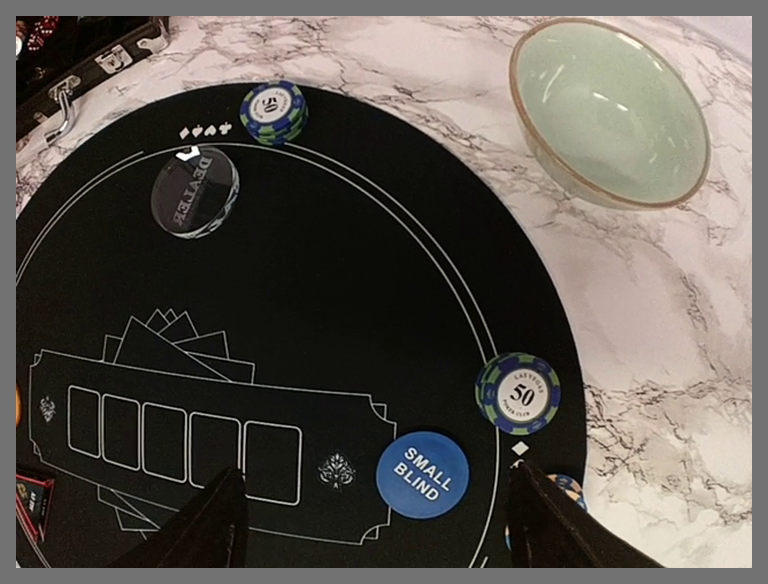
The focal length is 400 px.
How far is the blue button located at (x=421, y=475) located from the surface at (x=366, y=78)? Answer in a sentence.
The distance separating the blue button located at (x=421, y=475) and the surface at (x=366, y=78) is roughly 24.3 centimeters.
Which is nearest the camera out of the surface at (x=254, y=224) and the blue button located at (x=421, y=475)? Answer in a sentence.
Checking the surface at (x=254, y=224) against the blue button located at (x=421, y=475), the one with less depth is the blue button located at (x=421, y=475).
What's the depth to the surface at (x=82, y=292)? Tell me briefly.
The surface at (x=82, y=292) sits 22.6 centimeters from the camera.
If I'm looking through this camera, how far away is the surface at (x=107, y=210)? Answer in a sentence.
The range from the camera to the surface at (x=107, y=210) is 23.5 centimeters.
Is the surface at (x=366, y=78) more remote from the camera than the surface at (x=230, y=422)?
Yes
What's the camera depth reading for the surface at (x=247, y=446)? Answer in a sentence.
The distance from the camera to the surface at (x=247, y=446) is 20.2 centimeters.
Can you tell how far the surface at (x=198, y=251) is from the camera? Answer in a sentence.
Seen from the camera, the surface at (x=198, y=251) lies at a depth of 22.3 centimeters.
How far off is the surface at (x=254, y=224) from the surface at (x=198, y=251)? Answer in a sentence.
The vector from the surface at (x=198, y=251) to the surface at (x=254, y=224) has a length of 3.9 centimeters.
